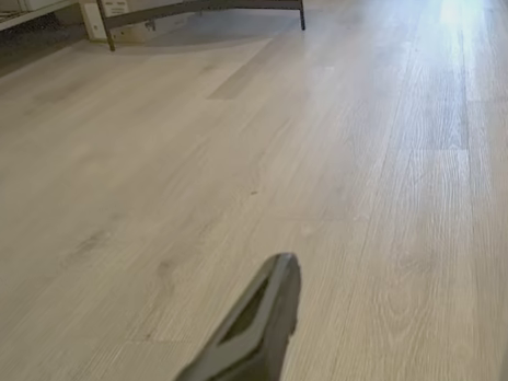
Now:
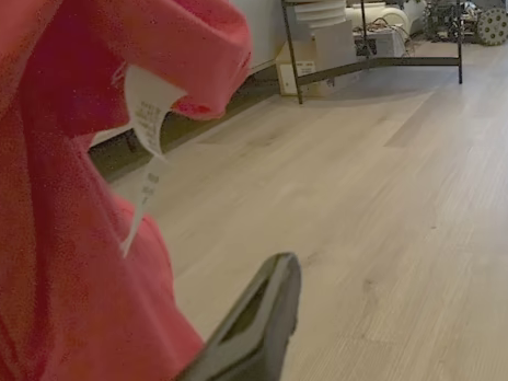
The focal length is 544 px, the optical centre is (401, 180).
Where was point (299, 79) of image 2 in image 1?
[108, 21]
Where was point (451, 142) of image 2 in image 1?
[287, 94]
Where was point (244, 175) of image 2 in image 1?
[25, 138]
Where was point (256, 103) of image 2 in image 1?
[57, 50]
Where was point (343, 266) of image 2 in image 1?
[135, 247]
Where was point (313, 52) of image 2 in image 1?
out of view
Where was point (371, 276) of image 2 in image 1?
[170, 257]
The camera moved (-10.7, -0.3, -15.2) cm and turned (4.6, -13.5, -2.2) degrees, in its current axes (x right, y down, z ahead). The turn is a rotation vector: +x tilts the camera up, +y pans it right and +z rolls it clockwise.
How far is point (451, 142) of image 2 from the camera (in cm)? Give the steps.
In image 1: (287, 94)
Lens distortion: small
With the camera's turn undone = (287, 94) rotated by (-4.6, 13.5, 2.2) degrees = (420, 138)
Disparity in x = 420 - 451 = -31 px
Pixels from centre = 420 - 401 = 19 px
Depth = (focal length * move right - pixels from centre * move ahead) / disparity = (544 * (-10.7) - 19 * (-15.2)) / (-31) = (-5820.8 - (-288.8)) / (-31) = -5532 / (-31) = 178.5 cm
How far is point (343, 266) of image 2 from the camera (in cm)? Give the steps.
In image 1: (135, 247)
Lens distortion: small
With the camera's turn undone = (135, 247) rotated by (-4.6, 13.5, 2.2) degrees = (275, 278)
Disparity in x = 275 - 343 = -68 px
Pixels from centre = 275 - 401 = -126 px
Depth = (focal length * move right - pixels from centre * move ahead) / disparity = (544 * (-10.7) - (-126) * (-15.2)) / (-68) = (-5820.8 - 1915.2) / (-68) = -7736 / (-68) = 113.8 cm
